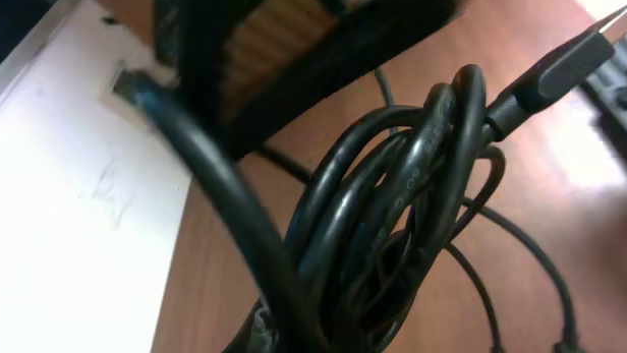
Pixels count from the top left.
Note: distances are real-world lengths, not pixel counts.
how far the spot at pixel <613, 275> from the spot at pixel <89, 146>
77.5 cm
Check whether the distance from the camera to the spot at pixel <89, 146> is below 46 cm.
no
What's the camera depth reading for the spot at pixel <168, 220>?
70.5 cm
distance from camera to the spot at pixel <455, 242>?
40.4 cm
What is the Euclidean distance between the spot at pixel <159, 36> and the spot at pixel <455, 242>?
38.0 cm
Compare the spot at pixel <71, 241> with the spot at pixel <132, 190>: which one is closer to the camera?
the spot at pixel <71, 241>
